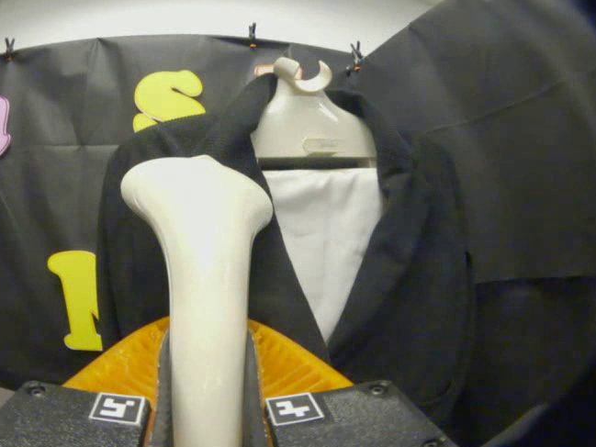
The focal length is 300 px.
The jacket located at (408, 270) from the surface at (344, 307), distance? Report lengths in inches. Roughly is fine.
Straight line: 3 in.
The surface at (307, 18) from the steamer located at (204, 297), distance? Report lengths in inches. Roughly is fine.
Straight line: 48 in.
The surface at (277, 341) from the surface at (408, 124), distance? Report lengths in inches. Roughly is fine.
Straight line: 29 in.
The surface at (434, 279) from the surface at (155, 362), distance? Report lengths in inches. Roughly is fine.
Straight line: 11 in.
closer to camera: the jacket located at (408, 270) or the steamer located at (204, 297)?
Pretty sure it's the steamer.
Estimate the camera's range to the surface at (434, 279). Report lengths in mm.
That's 277 mm.
